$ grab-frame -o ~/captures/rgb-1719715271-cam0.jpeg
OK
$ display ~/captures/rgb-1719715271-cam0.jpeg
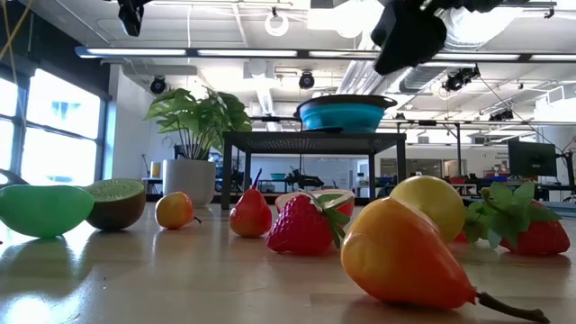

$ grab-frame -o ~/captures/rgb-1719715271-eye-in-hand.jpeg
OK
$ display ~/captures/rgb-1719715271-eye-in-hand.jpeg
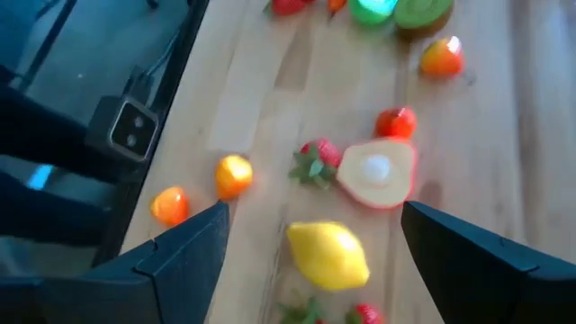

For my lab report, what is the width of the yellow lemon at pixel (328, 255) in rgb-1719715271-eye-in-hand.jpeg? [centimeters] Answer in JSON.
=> {"estimate_cm": 4.8}
